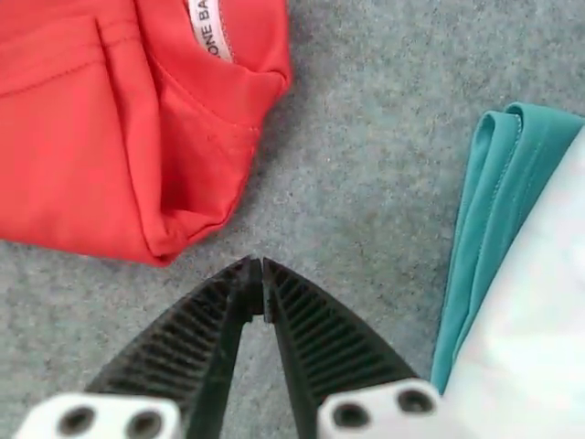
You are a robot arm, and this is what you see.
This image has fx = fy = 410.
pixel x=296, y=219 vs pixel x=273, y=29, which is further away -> pixel x=296, y=219
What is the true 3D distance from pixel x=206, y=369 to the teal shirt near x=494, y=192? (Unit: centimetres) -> 13.8 centimeters
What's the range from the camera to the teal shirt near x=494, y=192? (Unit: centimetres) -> 17.0 centimeters
